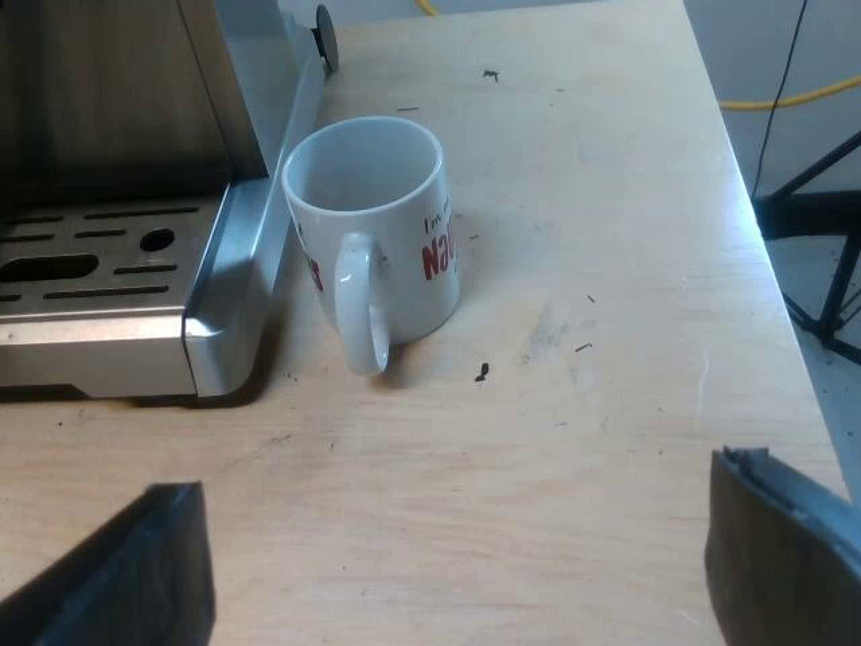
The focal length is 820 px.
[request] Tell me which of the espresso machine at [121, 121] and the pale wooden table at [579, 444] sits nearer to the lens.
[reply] The pale wooden table.
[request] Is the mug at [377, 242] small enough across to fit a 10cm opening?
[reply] Yep.
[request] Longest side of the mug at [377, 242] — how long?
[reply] 12.2cm.
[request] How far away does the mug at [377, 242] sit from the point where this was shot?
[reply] 39.8cm.
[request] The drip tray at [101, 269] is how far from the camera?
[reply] 43.5cm.
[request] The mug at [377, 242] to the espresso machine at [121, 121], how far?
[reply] 17.6cm.
